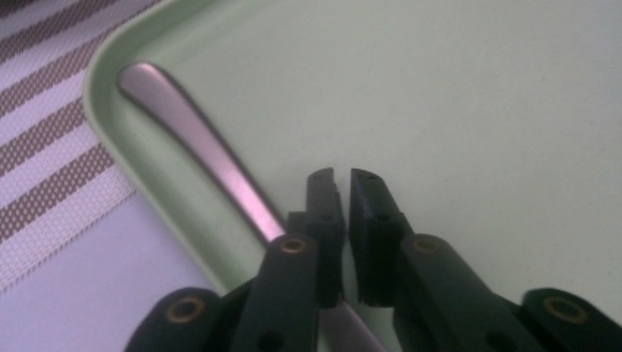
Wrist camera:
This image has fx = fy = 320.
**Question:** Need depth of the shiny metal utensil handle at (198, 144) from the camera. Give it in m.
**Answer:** Estimated at 0.121 meters.

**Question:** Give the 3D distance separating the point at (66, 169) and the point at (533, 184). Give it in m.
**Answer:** About 0.180 meters apart.

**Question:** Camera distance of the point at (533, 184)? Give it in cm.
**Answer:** Somewhere near 12.5 centimeters.

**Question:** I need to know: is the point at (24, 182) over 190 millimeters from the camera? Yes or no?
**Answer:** No.

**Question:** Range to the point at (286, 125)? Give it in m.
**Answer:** 0.126 meters, roughly.

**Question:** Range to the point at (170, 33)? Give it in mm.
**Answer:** 133 millimeters or so.

